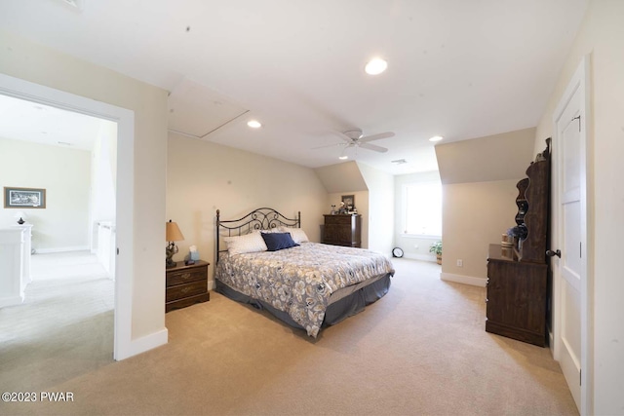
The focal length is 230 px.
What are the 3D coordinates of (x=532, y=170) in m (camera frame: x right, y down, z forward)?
(2.23, -0.38, 2.27)

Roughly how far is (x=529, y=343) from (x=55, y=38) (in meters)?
4.86

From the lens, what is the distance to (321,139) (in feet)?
12.1

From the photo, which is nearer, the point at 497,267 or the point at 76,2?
the point at 76,2

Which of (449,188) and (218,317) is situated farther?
(449,188)

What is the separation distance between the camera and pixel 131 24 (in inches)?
58.2

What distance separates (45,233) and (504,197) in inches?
445

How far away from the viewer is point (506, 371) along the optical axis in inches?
74.1

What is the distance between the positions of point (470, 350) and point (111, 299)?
181 inches

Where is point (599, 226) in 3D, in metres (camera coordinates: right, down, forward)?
(1.47, 0.09, 1.15)

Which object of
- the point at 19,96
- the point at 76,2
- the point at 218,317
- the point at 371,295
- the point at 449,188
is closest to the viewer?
the point at 76,2

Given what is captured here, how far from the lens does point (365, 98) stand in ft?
7.75

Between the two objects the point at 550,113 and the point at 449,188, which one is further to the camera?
the point at 449,188

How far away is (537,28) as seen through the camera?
1.47 m

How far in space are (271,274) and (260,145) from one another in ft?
7.78

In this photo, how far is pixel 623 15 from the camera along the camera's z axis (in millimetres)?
1002

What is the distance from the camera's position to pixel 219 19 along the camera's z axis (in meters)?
1.42

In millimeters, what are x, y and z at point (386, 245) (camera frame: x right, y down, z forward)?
(2175, 1109, 6566)

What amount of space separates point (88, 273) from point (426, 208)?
26.6 feet

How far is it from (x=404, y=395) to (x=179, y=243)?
3.47m

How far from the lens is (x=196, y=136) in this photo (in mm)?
3629

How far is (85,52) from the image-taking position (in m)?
1.75

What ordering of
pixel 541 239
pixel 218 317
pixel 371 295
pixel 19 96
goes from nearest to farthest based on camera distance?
pixel 19 96
pixel 541 239
pixel 218 317
pixel 371 295
